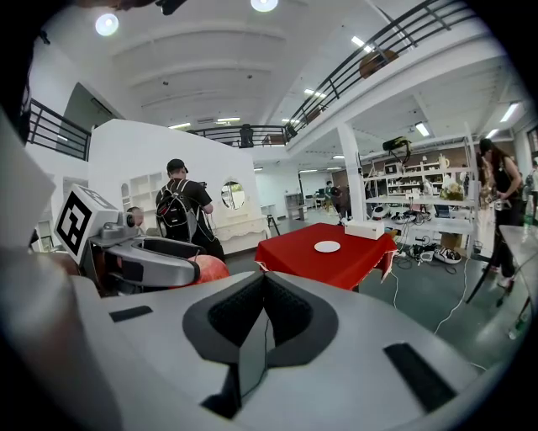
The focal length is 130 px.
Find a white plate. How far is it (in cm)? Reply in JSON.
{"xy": [328, 247], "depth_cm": 71.1}
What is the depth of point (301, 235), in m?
1.044
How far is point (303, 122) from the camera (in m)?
3.752
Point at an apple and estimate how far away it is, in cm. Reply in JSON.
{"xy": [209, 267], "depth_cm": 14.3}
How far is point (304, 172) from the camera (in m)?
6.369
